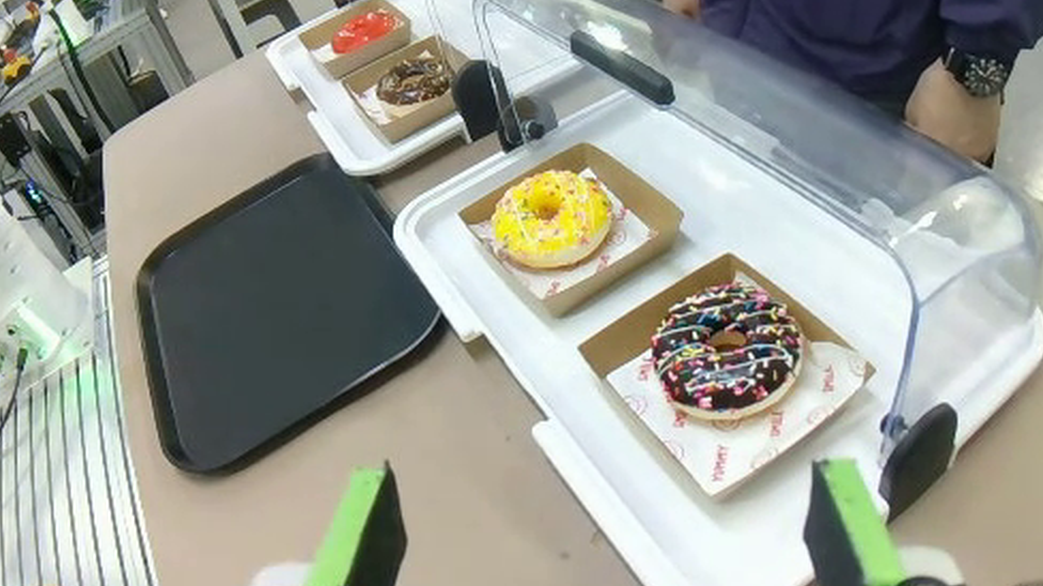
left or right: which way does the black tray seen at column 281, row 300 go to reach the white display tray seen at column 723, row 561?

Right

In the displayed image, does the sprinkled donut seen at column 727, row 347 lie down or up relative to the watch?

Down

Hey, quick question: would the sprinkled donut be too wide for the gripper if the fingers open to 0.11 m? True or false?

False

